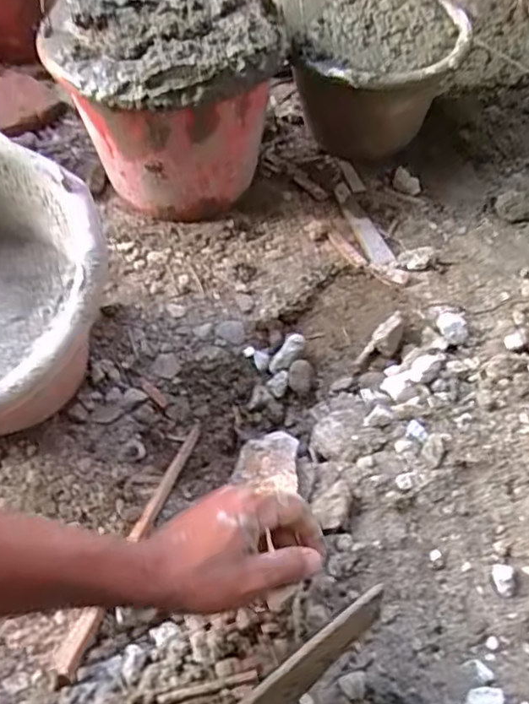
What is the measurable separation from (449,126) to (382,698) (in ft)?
2.480

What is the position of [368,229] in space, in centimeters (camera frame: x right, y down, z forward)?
(13.6, -15.9, 80.3)

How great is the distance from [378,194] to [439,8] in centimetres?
25.0

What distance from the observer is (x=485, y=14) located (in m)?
1.091

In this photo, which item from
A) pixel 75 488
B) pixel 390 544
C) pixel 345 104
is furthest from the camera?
pixel 345 104

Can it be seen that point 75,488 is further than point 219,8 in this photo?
No

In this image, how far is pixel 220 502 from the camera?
1.442ft

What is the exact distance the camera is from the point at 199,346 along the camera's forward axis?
2.293 feet

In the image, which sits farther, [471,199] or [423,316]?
[471,199]

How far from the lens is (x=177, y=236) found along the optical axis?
31.29 inches

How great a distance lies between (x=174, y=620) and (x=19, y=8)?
953 mm

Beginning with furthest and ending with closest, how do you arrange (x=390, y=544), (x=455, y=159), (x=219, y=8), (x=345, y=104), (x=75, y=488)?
(x=455, y=159) → (x=345, y=104) → (x=219, y=8) → (x=75, y=488) → (x=390, y=544)

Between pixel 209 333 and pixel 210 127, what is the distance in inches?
8.77

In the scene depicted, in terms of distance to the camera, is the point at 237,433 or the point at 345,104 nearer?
the point at 237,433

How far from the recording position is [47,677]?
513mm

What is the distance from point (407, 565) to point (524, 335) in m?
0.306

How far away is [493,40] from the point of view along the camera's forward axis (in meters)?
1.060

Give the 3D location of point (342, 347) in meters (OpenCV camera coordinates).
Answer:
(0.089, -0.005, 0.700)

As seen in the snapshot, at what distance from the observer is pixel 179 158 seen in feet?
2.348

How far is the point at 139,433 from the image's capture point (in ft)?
2.170

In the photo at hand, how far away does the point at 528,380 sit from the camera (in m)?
0.651

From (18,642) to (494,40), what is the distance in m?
1.125

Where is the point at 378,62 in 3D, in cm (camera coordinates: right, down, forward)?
(14.0, -35.6, 76.5)
